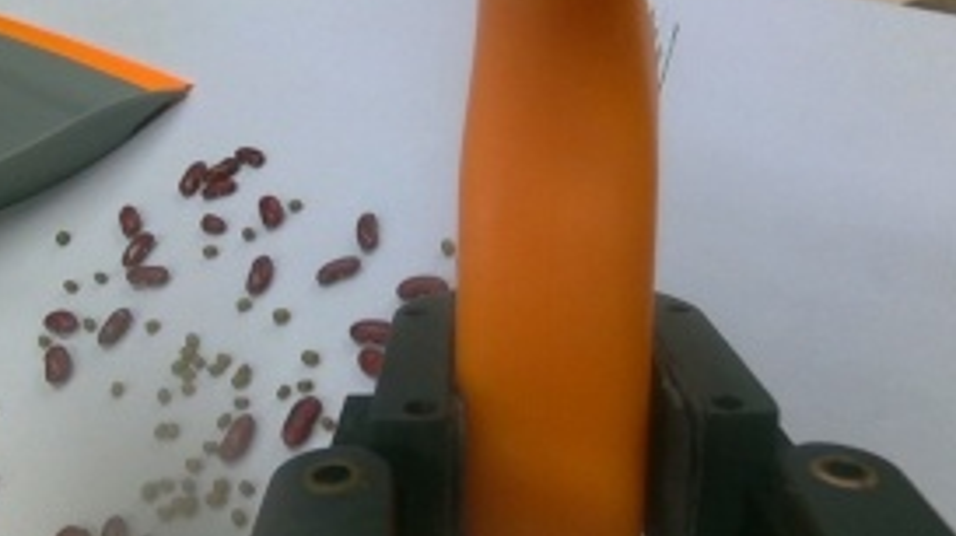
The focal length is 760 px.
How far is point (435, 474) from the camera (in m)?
0.076
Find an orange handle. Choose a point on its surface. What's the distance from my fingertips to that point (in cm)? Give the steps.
Where the fingertips would meet: at (531, 351), depth: about 11.2 cm
Orange handle: at (562, 99), depth: about 7.9 cm
Forward = object depth - fingertip depth = 7.9 - 11.2 = -3.3 cm
Right of the fingertips: about 0.1 cm
Down from the fingertips: about -2.8 cm
Total distance = sqrt(forward^2 + right^2 + down^2) = sqrt((-3.3)^2 + 0.1^2 + (-2.8)^2) = 4.3 cm
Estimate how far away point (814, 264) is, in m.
0.238
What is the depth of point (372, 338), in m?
0.251
